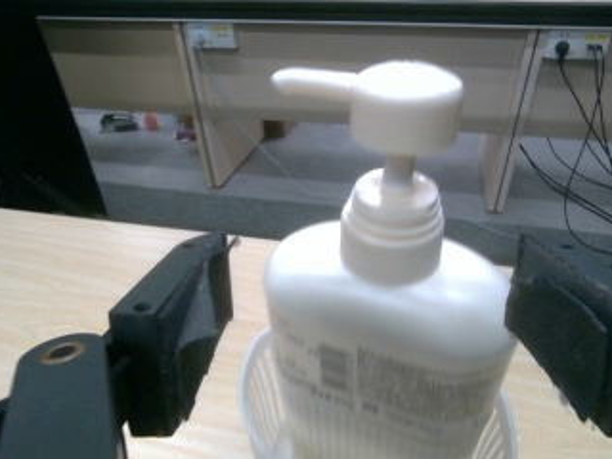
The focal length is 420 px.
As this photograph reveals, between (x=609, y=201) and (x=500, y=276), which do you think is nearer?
(x=500, y=276)

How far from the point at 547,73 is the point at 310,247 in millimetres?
1420

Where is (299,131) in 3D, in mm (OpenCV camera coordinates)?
(-33, -549, 2327)

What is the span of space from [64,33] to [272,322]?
1.872 meters

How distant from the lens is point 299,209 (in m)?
1.690

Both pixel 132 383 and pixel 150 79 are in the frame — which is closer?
pixel 132 383

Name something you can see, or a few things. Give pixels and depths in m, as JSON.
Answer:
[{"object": "white pump bottle", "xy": [396, 335], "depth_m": 0.136}]

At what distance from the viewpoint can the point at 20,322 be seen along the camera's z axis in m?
0.394

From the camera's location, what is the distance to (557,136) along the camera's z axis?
135.0 centimetres

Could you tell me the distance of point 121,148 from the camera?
7.342 feet

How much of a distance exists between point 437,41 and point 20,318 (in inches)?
51.76

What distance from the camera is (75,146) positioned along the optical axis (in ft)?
4.360

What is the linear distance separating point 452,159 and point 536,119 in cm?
66.3

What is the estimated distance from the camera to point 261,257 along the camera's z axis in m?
0.451

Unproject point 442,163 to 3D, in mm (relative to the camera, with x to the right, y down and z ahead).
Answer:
(663, -320, 1973)

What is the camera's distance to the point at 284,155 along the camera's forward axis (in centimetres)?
208.5

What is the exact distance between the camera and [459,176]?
1.868 m

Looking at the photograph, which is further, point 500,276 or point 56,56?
point 56,56
